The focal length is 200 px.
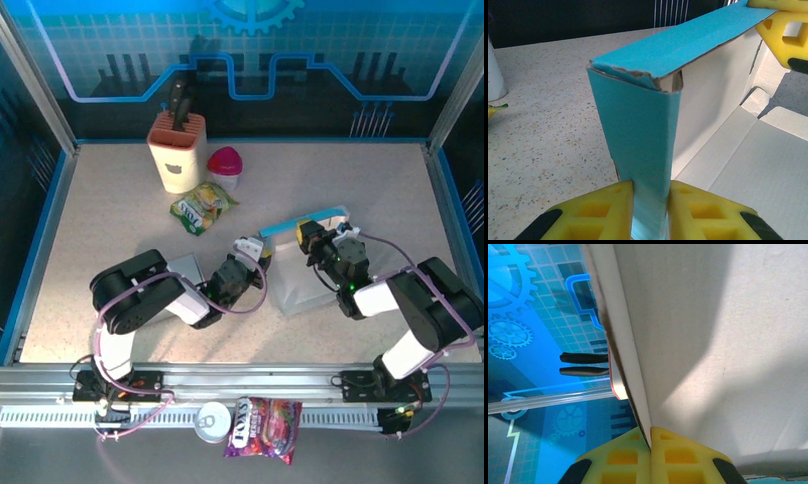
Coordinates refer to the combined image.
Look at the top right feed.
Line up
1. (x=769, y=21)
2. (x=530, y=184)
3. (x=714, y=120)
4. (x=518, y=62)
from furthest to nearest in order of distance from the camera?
(x=518, y=62)
(x=714, y=120)
(x=530, y=184)
(x=769, y=21)

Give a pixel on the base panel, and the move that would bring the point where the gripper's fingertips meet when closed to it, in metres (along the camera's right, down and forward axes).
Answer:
(747, 165), offset (0.097, 0.011, 0.097)

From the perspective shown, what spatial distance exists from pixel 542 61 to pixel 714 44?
357 mm

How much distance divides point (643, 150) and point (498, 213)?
0.150 meters

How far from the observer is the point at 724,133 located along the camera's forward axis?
219 millimetres

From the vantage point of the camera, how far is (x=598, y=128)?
0.221m

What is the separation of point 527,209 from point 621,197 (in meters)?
0.122

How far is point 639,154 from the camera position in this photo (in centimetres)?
7.1

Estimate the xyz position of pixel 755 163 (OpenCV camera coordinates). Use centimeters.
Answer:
(10.7, 4.4, 19.2)

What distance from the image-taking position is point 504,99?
254 mm

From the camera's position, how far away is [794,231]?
146 mm

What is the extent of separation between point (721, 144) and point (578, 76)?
235 millimetres

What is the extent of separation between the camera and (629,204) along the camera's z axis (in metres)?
0.076

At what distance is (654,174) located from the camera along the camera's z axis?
0.072 m

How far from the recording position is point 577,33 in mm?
470

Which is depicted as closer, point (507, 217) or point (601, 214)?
point (601, 214)

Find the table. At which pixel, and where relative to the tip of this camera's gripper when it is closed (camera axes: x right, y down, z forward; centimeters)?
(543, 125), offset (-12.1, -2.8, 12.8)

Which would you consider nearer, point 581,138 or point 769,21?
point 769,21

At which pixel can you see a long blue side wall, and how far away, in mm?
[688,45], 68 mm

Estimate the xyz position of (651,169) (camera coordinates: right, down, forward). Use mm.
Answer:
(1, 18, 72)
